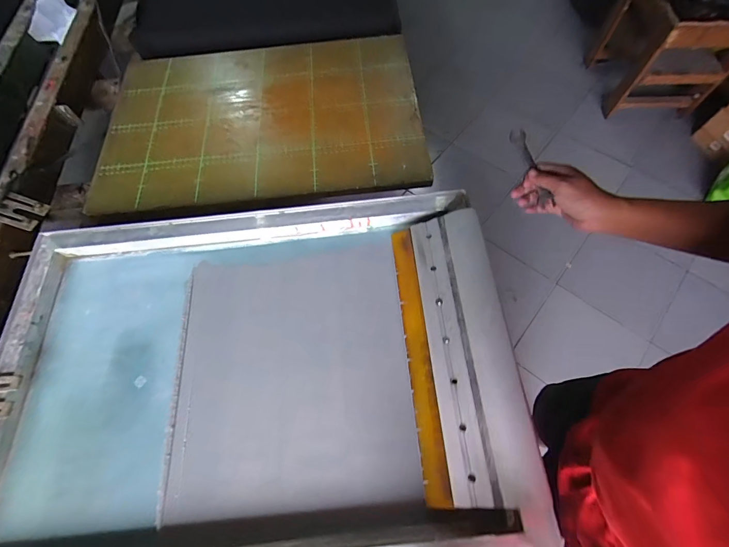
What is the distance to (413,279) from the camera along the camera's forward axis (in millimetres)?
478

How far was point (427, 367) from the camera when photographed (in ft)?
1.406

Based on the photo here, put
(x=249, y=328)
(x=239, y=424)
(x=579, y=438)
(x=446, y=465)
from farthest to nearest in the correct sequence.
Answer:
(x=579, y=438) → (x=249, y=328) → (x=239, y=424) → (x=446, y=465)

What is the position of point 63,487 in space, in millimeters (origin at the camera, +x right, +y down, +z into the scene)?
(-361, 257, 408)

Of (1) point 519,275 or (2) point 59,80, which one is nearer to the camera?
(2) point 59,80

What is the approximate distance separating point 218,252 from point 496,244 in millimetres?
1258

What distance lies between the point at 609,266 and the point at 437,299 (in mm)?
1321

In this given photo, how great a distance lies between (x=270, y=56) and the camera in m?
0.719

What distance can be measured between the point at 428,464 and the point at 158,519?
311mm

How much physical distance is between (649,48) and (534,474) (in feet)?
7.593

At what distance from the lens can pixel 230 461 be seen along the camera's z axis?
0.400 m

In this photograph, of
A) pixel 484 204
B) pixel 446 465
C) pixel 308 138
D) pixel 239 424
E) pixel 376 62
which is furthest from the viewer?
pixel 484 204

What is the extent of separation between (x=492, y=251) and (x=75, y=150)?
55.61 inches

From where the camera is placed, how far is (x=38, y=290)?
48.4 centimetres

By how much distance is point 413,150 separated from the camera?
0.603 m

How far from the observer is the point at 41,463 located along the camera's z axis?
417 millimetres

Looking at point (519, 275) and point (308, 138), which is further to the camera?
point (519, 275)

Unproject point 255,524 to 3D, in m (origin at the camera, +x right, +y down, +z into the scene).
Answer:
(-0.126, 0.291, 0.395)

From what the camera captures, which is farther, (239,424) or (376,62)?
(376,62)

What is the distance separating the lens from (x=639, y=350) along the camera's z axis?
142.0cm

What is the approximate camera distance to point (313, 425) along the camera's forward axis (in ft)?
1.382

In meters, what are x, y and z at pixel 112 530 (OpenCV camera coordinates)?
(-0.287, 0.293, 0.387)

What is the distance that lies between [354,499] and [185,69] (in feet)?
2.748
